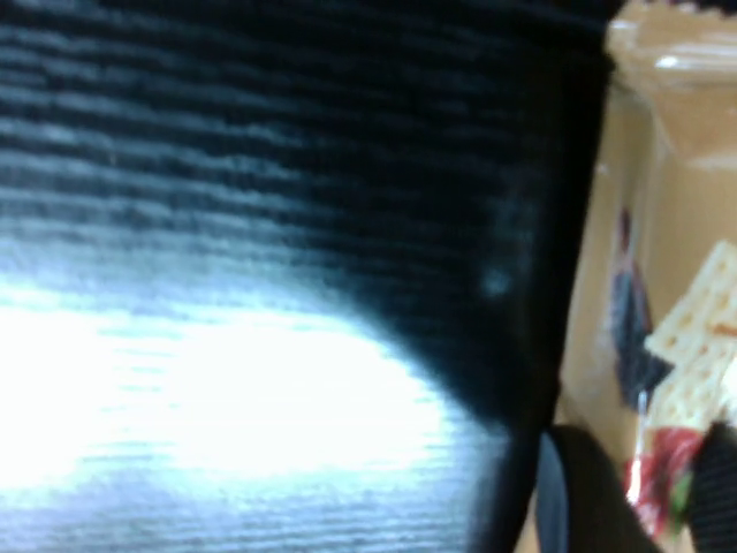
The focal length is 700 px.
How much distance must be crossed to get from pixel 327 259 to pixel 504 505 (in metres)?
0.069

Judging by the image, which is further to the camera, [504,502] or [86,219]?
[504,502]

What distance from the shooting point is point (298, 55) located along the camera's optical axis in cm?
8.9

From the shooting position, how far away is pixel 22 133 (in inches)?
3.39

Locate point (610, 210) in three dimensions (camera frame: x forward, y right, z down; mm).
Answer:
(100, 35, -12)

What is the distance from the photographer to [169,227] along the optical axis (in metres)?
0.097

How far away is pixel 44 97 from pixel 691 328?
0.091 metres

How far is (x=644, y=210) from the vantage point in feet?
0.323

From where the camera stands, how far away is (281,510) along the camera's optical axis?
0.419 ft

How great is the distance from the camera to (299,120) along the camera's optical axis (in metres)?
0.093

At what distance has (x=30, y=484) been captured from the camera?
11.2cm

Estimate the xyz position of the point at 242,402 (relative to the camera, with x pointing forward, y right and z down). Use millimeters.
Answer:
(114, -20, 18)

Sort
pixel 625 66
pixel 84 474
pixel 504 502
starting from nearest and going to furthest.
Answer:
pixel 625 66 < pixel 84 474 < pixel 504 502

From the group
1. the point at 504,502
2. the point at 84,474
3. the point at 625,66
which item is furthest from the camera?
the point at 504,502

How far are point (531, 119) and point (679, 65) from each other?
20 mm

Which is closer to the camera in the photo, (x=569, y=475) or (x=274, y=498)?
(x=569, y=475)

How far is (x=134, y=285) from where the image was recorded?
0.326 ft

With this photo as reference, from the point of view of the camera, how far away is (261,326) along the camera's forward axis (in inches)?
4.18

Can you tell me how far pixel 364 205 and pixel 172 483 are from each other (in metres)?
0.058

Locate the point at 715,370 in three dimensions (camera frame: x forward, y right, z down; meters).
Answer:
(0.103, 0.051, 0.011)

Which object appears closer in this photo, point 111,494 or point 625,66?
point 625,66

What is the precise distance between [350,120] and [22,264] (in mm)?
48
